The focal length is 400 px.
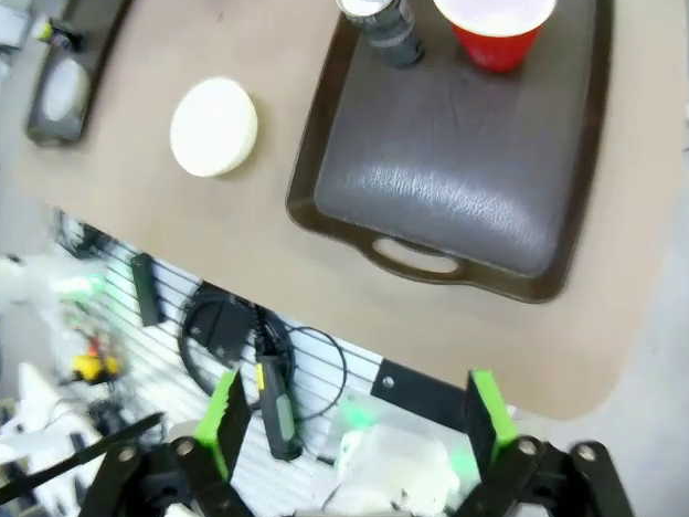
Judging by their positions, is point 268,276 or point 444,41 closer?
point 444,41

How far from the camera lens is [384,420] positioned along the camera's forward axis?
53.8 cm

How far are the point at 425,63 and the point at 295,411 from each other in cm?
52.9

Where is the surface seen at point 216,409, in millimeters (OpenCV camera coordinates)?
(-38, 45, 110)

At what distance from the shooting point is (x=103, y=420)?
767 mm

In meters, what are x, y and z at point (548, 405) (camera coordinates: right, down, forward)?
(0.204, 0.147, 0.347)

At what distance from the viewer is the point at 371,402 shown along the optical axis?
54.9cm

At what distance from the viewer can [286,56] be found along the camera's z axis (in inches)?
17.12

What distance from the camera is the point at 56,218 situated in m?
0.813

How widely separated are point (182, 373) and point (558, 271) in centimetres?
66.4

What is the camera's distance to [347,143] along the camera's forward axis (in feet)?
1.344

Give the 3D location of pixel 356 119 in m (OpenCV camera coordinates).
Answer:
(0.012, -0.146, 0.405)

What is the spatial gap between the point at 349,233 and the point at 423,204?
0.079 meters

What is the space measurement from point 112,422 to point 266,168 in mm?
732

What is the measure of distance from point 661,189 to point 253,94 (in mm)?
464

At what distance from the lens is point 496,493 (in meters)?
0.074

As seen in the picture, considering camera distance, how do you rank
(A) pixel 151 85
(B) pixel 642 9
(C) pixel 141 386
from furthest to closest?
(C) pixel 141 386 > (A) pixel 151 85 > (B) pixel 642 9

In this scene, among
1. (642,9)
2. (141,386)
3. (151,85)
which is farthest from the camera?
(141,386)

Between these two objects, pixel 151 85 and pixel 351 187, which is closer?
pixel 351 187

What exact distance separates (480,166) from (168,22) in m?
0.514

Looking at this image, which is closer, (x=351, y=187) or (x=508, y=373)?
(x=508, y=373)

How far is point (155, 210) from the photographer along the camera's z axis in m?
0.519

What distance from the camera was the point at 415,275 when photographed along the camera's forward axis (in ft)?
1.171
